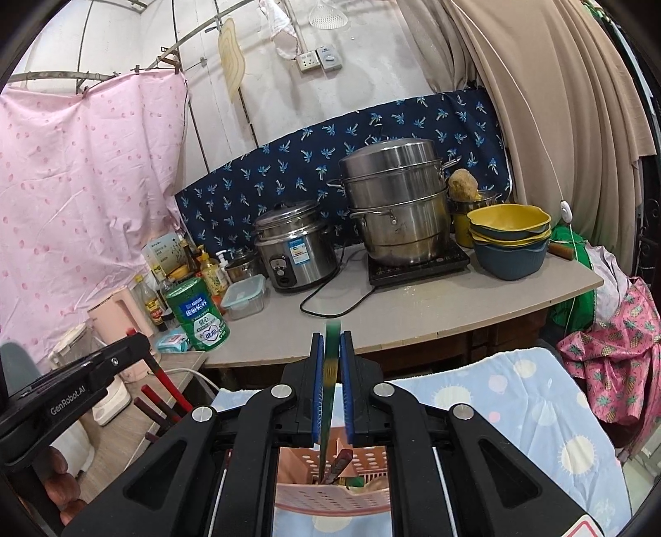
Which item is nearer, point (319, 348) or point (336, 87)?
point (319, 348)

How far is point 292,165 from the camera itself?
91.9 cm

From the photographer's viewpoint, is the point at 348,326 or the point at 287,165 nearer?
the point at 348,326

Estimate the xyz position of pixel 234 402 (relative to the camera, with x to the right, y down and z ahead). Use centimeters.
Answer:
(-20.1, 25.7, 45.5)

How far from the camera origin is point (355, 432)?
2.51 inches

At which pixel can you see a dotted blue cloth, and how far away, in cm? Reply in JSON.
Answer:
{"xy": [517, 397], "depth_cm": 28.8}

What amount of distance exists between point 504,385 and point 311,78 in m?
1.216

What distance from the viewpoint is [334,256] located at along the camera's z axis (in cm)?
86.0

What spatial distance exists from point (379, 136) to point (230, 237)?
0.783m

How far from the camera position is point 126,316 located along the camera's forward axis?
514mm

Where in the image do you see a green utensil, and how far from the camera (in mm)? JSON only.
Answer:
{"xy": [331, 364], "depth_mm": 115}

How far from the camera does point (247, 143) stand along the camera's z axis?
3.275 feet

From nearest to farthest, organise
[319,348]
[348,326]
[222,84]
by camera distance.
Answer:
[319,348] → [348,326] → [222,84]

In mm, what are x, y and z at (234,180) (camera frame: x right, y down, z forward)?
(-413, -412, 972)

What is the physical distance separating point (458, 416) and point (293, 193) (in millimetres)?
1003

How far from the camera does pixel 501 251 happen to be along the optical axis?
49.0 cm

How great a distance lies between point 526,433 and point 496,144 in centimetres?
90.4

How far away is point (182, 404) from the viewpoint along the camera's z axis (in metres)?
0.189

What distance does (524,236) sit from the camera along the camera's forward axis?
17.55 inches
